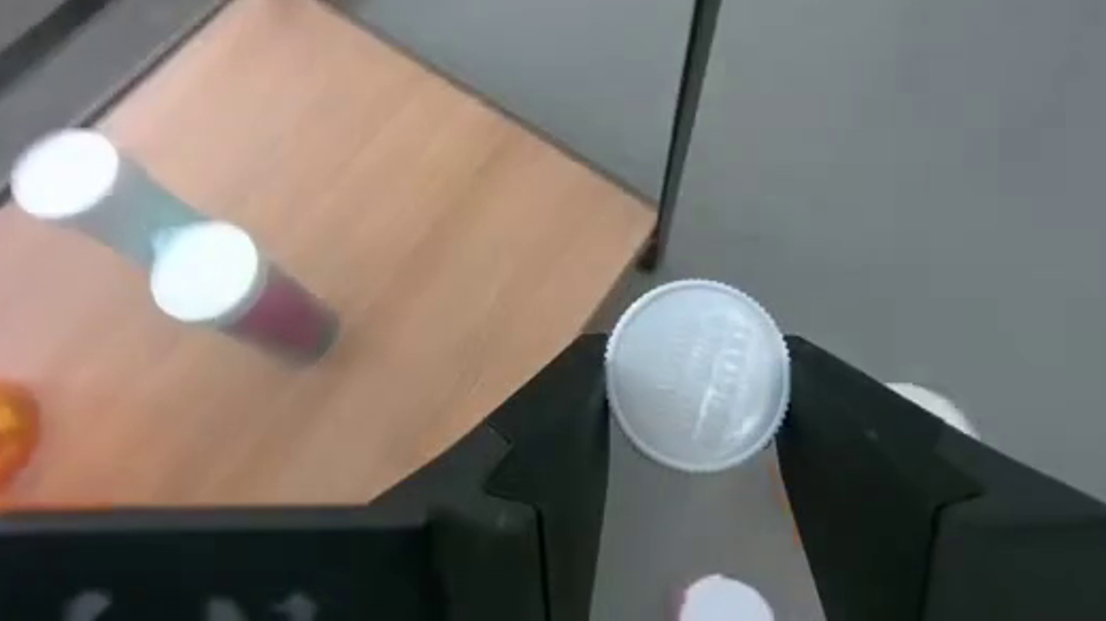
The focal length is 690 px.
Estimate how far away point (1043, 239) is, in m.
0.30
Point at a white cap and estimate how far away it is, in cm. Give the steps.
Position in the image: (696, 354)
Edges: (697, 281), (697, 471)
Size in pixels = 471 - 281 = 190 px
True size ≈ 2.6 cm
Depth = focal length · true size / size in pixels = 690 · 2.6 / 190 = 9.4 cm
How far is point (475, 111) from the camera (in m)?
0.27
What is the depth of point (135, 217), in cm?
19.2
